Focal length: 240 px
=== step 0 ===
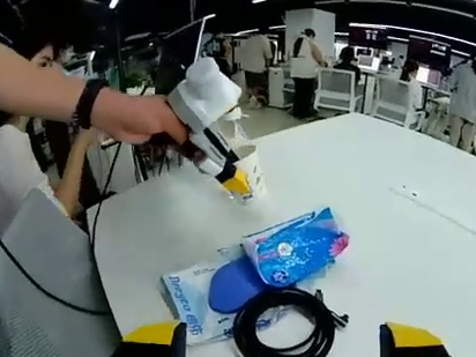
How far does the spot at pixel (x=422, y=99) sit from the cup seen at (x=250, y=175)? roughly 2.85 m
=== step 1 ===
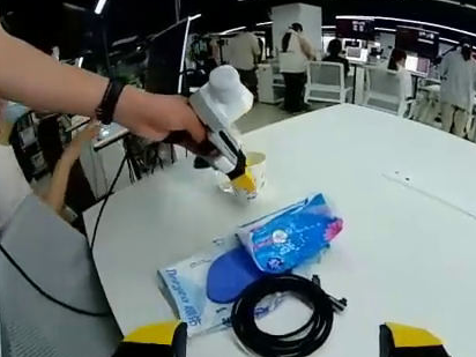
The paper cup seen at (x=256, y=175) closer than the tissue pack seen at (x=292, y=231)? nope
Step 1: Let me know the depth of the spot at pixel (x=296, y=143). The depth is 0.68 m.
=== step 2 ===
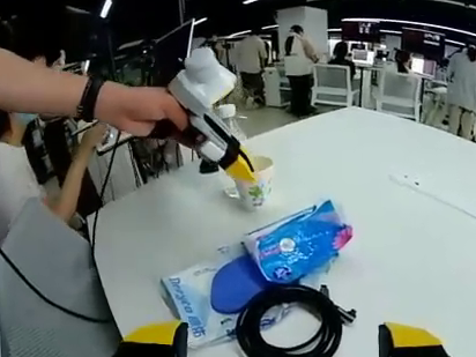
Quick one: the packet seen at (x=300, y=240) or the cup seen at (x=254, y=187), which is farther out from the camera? The cup is farther.
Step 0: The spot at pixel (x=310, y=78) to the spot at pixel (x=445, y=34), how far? About 3.43 m apart.
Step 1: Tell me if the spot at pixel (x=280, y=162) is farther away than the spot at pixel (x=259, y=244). yep
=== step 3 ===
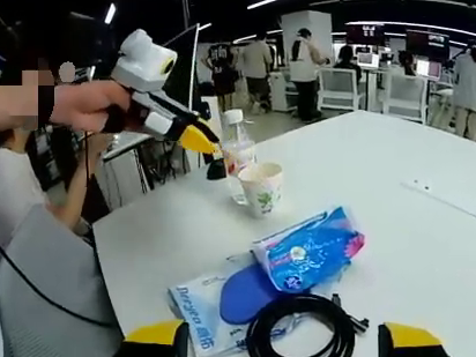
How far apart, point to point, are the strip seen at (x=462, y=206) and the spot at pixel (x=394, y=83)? Straight line: 2.49 m.
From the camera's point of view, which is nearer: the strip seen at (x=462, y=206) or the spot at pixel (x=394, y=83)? Should be the strip seen at (x=462, y=206).
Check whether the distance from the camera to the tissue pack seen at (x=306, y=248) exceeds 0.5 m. nope
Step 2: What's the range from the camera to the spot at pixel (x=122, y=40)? About 4.25 m from the camera.
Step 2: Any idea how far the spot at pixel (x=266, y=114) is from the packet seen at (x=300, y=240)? Somewhere around 3.76 m.
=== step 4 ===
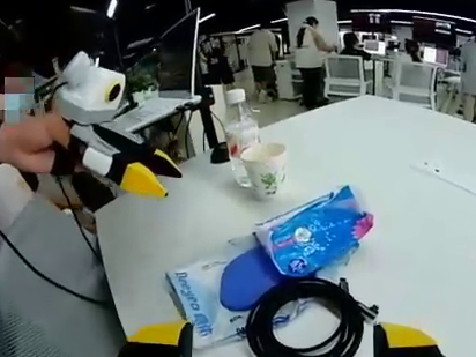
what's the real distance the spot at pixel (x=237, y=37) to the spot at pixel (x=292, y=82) About 1.67 m, straight-line.
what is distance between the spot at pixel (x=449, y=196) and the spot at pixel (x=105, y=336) 0.60 m or so.
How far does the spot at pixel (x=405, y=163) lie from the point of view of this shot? That's 0.43 m.
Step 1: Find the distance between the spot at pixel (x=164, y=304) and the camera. Depth: 0.28 m.
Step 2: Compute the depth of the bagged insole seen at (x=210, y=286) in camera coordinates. 0.29 m.
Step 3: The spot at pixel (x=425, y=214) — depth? It's 0.35 m away.
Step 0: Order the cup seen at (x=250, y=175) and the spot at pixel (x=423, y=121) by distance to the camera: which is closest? The cup seen at (x=250, y=175) is nearer the lens.
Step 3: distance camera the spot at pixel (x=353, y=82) The depth is 2.42 m.
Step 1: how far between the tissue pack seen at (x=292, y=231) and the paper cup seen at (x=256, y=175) Around 0.13 m, point to point.
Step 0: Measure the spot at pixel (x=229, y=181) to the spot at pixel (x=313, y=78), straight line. My estimate is 3.09 m.
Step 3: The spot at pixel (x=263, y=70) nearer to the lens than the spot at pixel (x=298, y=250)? nope
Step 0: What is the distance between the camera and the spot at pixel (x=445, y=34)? Roughly 2.87 m from the viewpoint.
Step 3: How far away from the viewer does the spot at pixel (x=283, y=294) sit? It's roughly 0.26 m from the lens.
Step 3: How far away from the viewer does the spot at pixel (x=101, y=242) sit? It's about 0.45 m away.
